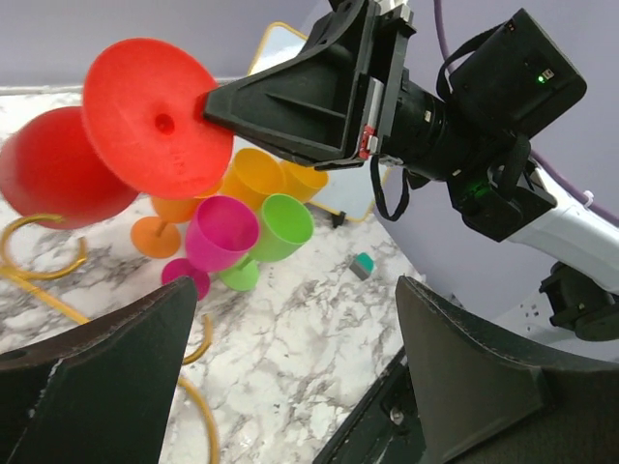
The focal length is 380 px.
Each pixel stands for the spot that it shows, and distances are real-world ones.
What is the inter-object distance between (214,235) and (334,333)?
304mm

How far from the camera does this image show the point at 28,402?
2.40 inches

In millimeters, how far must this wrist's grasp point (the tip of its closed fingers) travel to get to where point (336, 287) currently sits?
612

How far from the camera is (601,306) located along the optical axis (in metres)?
0.414

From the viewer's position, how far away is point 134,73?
0.169 meters

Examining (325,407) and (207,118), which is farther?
(325,407)

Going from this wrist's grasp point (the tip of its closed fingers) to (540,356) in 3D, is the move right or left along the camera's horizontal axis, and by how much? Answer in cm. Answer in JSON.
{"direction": "right", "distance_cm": 5.0}

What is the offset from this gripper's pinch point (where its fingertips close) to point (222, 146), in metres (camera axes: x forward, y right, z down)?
(0.053, -0.041, -0.067)

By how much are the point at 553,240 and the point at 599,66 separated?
0.495m

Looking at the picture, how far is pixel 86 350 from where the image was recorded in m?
0.078

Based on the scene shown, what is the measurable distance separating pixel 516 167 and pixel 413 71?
64.2cm

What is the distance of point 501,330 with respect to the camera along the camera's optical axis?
0.090m

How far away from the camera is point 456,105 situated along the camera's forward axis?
27.3 cm

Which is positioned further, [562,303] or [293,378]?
[293,378]

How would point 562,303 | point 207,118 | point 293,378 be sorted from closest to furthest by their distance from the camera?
point 207,118 < point 562,303 < point 293,378

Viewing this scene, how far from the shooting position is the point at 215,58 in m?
0.827

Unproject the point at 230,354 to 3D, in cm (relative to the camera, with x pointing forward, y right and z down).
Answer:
(55.9, -12.1, 17.4)

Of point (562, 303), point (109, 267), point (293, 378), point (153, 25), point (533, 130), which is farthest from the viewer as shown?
point (153, 25)

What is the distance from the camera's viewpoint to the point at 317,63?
223 millimetres

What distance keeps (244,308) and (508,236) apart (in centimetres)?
41.3

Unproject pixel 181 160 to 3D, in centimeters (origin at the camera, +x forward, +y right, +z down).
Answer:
(18.5, -6.4, -3.7)

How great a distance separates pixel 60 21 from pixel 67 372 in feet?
2.188

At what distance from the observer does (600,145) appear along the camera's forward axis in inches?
26.64

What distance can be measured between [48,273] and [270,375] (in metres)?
0.333

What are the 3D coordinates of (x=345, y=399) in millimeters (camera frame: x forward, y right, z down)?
(632, 55, 273)

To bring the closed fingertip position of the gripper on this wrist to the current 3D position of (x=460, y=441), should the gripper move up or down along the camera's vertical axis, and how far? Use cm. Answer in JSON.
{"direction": "down", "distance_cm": 2.8}

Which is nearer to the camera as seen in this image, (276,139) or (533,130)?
(276,139)
